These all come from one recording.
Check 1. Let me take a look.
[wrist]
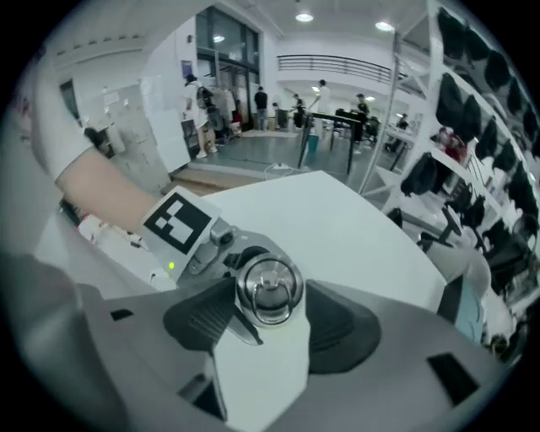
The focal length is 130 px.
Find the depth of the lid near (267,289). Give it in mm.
96 mm

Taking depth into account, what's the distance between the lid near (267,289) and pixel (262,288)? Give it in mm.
5 mm

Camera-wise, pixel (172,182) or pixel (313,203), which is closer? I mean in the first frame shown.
Pixel (313,203)

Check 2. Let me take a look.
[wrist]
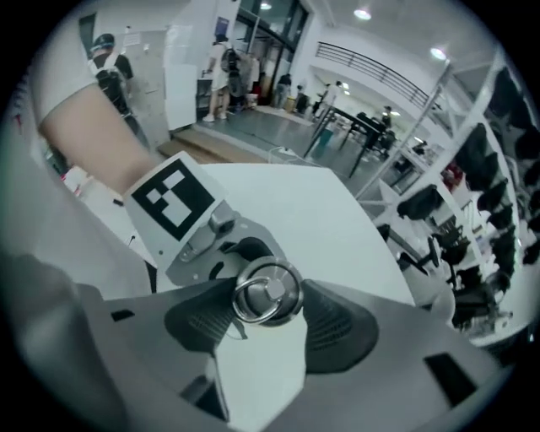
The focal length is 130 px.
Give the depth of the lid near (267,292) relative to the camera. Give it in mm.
79 mm

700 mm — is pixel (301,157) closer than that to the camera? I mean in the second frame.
No

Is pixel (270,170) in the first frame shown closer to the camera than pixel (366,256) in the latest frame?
No

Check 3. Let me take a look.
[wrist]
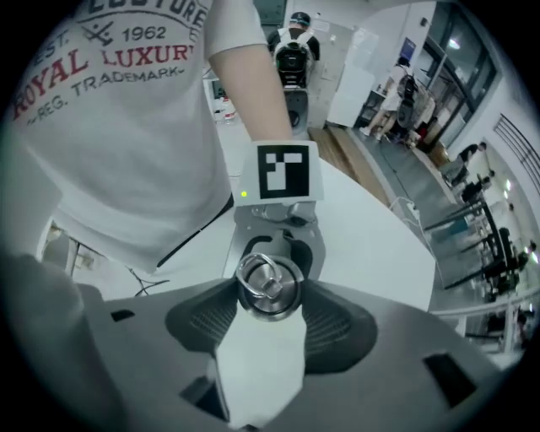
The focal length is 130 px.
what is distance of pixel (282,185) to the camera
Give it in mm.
115 mm

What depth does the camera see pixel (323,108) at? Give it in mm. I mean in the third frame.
1523 mm

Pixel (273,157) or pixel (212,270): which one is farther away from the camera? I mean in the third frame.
Pixel (212,270)

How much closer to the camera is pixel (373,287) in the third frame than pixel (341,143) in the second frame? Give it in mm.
2429 mm

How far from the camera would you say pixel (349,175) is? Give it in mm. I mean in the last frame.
1351 mm

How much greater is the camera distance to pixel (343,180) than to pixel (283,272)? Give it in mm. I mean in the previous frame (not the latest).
1482 mm

